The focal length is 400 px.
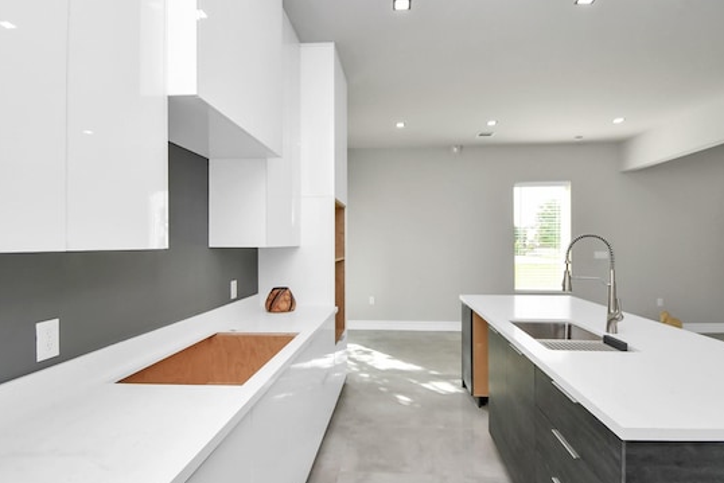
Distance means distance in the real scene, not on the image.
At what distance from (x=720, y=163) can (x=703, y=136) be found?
2160 millimetres

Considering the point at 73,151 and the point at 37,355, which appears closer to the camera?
the point at 73,151

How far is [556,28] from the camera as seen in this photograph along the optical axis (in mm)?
2706

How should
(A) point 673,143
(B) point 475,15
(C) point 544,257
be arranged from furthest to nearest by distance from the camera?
(C) point 544,257
(A) point 673,143
(B) point 475,15

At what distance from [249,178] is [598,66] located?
3.02m

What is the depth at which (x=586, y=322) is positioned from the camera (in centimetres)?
225

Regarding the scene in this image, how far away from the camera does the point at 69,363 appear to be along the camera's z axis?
130 centimetres

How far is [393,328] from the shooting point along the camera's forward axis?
6047 millimetres

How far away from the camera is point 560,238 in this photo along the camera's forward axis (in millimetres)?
6023

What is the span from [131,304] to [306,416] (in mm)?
946

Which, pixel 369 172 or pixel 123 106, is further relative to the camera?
pixel 369 172

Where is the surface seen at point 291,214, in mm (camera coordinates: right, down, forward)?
(-474, -182, 2749)

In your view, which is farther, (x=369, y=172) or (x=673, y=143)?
(x=369, y=172)

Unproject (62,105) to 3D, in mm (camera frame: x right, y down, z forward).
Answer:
(-629, -286, 875)

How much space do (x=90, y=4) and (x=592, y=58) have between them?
343cm

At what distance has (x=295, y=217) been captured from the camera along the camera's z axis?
284cm

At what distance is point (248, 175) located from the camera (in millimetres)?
2265

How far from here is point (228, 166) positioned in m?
2.29

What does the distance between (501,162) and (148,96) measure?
5.61 m

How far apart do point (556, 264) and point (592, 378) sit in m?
5.16

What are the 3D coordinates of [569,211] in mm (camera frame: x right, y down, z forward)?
(3135, -445, 5921)

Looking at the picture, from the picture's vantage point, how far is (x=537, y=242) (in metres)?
6.03

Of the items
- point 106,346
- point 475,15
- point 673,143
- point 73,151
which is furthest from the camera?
point 673,143
